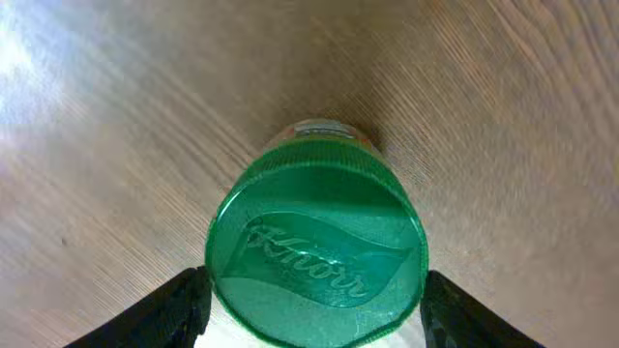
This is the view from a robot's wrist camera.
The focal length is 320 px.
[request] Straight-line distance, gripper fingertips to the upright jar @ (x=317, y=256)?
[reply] about 1.2 centimetres
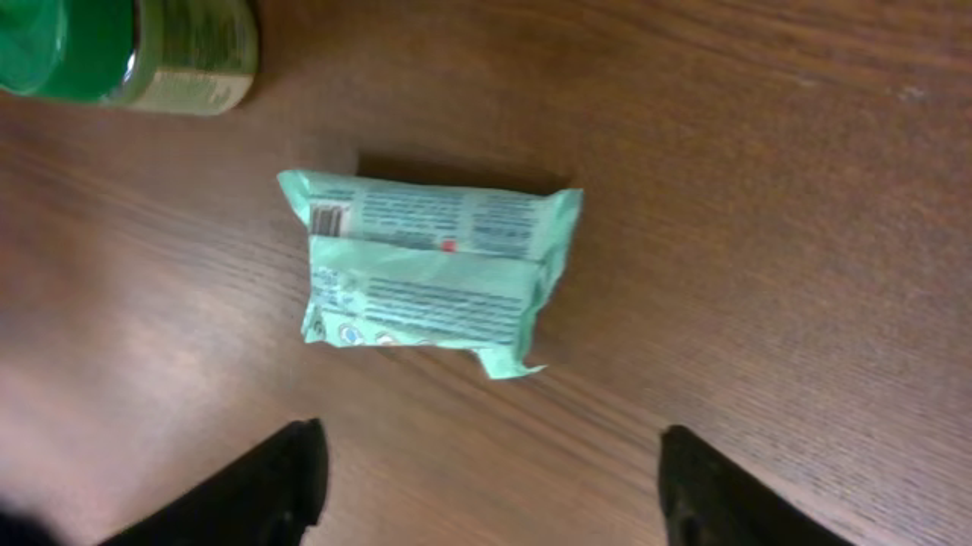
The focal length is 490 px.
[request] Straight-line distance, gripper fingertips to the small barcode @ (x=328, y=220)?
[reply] about 12.2 centimetres
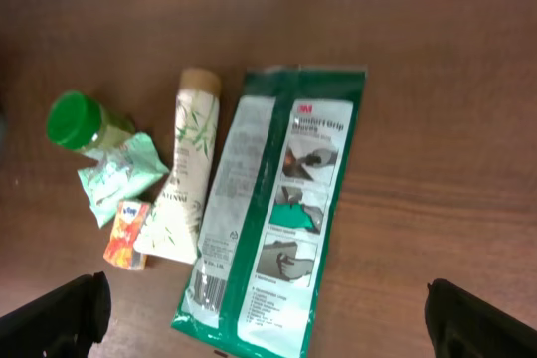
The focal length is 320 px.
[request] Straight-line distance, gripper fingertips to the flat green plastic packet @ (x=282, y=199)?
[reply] about 22.3 centimetres
